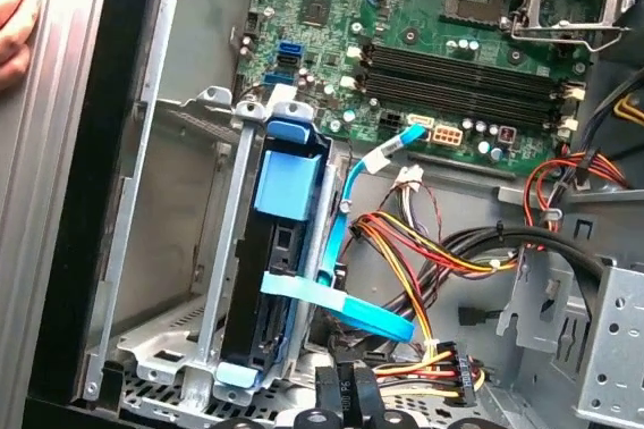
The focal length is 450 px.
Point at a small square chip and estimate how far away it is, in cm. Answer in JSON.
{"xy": [315, 8], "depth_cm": 32.6}
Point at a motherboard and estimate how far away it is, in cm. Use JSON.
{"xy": [383, 26], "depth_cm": 32.3}
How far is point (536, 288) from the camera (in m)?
0.274
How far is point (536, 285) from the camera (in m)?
0.274
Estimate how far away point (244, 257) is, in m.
0.195
